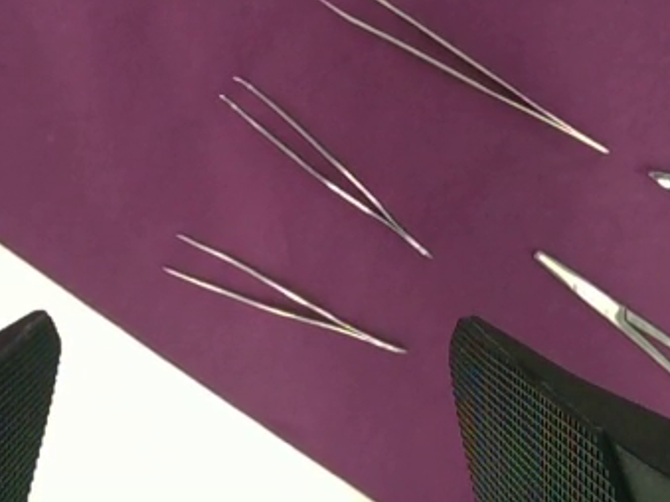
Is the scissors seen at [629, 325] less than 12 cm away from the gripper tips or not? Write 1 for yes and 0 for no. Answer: 0
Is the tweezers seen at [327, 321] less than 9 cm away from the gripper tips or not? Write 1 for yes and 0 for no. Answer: 0
